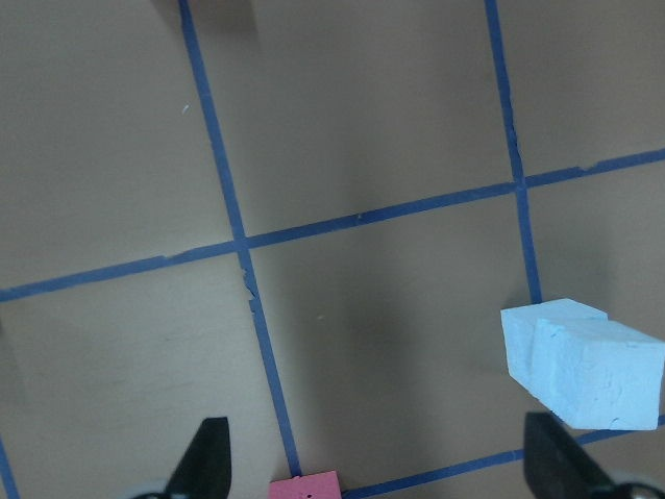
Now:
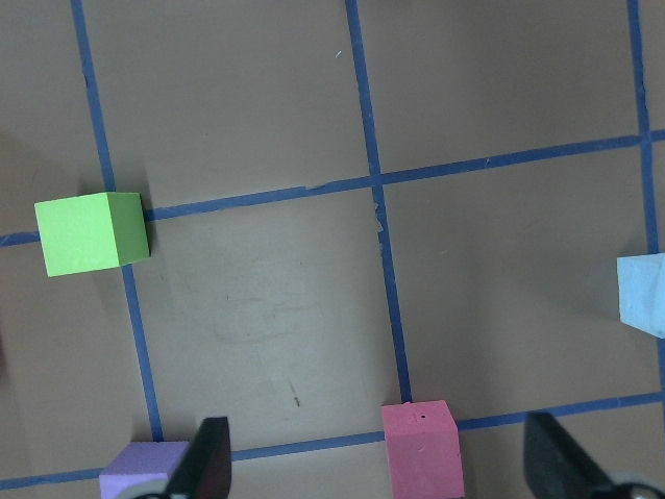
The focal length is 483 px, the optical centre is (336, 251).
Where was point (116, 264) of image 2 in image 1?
out of view
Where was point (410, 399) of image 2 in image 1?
[299, 473]
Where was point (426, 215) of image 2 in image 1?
[299, 278]
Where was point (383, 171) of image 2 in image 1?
[247, 234]
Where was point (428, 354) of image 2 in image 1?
[314, 424]
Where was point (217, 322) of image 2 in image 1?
[78, 410]
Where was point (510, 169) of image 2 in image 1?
[383, 224]
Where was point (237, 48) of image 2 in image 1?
[72, 109]
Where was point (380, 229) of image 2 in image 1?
[251, 297]
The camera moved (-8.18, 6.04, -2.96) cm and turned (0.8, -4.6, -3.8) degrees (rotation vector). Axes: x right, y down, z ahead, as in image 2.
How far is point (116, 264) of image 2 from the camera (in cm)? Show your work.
Same point in image 1: out of view, so can't triangulate
Depth ≈ 38.8 cm
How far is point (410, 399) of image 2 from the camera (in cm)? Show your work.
Same point in image 1: (299, 473)
Lens distortion: small
Corrected for the turn = (299, 473) rotated by (-0.8, 4.6, 3.8) degrees = (323, 479)
Disparity in x = 323 − 410 = -87 px
Pixels from centre = 323 − 336 = -13 px
Depth = (focal length × move right − pixels from centre × move ahead) / disparity = (483 × (-8.18) − (-13) × (-2.96)) / (-87) = (-3950.94 − 38.48) / (-87) = -3989.42 / (-87) = 45.9 cm
